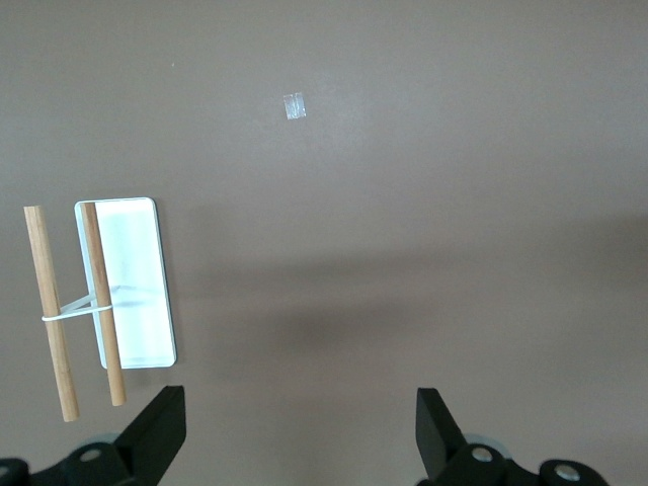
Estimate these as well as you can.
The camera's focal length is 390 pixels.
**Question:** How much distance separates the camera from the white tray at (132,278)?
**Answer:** 546 mm

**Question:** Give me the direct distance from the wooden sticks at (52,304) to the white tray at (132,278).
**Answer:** 138 mm

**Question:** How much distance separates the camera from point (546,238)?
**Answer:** 530 mm

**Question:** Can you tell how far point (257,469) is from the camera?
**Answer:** 596 mm

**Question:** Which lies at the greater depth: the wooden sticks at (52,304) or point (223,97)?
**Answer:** Point (223,97)

